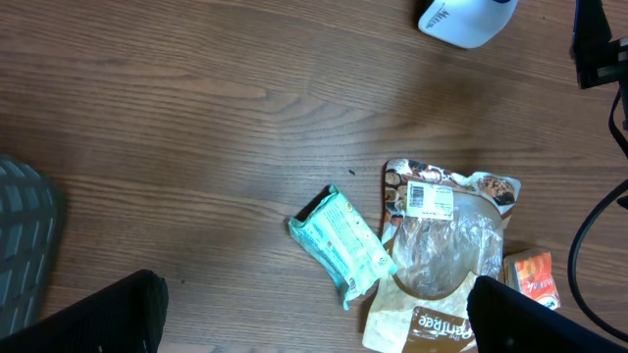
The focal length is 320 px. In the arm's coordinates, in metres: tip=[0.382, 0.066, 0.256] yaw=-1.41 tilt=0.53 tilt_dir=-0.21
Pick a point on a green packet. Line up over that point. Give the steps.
Green packet: pixel (335, 235)
Going straight down, the gripper lands at: (264, 215)
Error right in the image ~ 0.073 m
Error up in the image ~ -0.019 m
Image right, in the arm's axes = (cos(yaw), sin(yaw)) = (cos(-1.41), sin(-1.41)) = (0.160, -0.987)
Image up, in the arm's axes = (-sin(yaw), cos(yaw)) = (0.987, 0.160)
Move = error right * image right + error up * image up = 0.073 * (0.160, -0.987) + (-0.019) * (0.987, 0.160) = (-0.007, -0.075) m
Target = tip + move = (0.382, 0.066) + (-0.007, -0.075) = (0.375, -0.009) m
Distance to move = sqrt((-0.007)**2 + (-0.075)**2) = 0.075 m
Lined up to begin with (within 0.02 m)? 0.075 >= 0.02, so no
